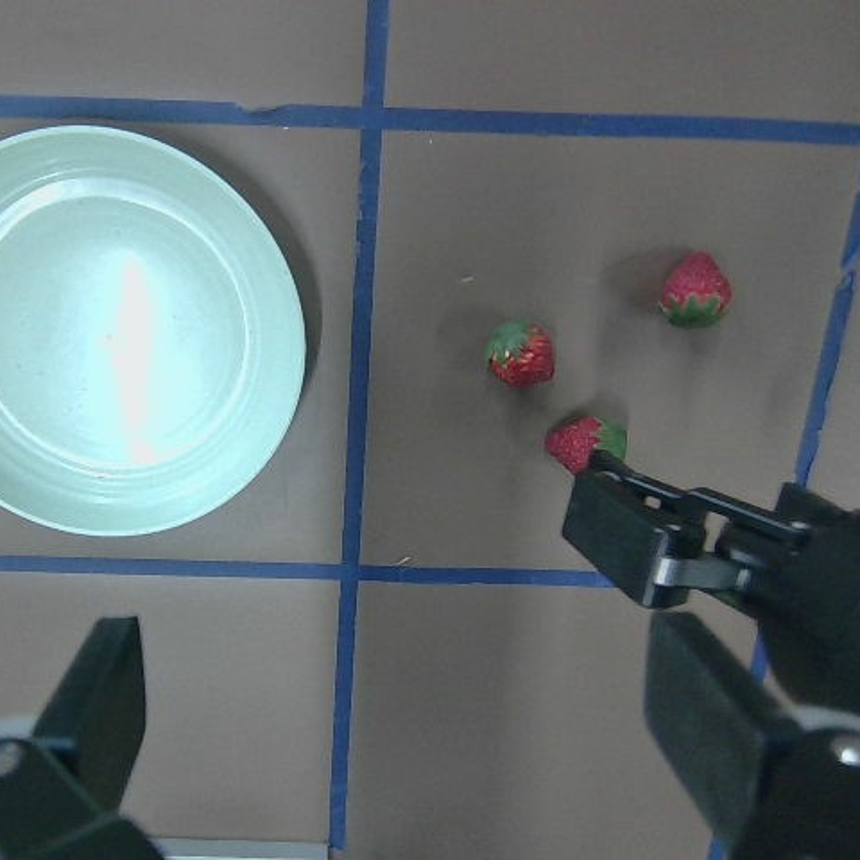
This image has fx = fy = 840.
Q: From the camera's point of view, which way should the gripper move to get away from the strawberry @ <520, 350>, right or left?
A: left
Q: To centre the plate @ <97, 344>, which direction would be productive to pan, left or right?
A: left
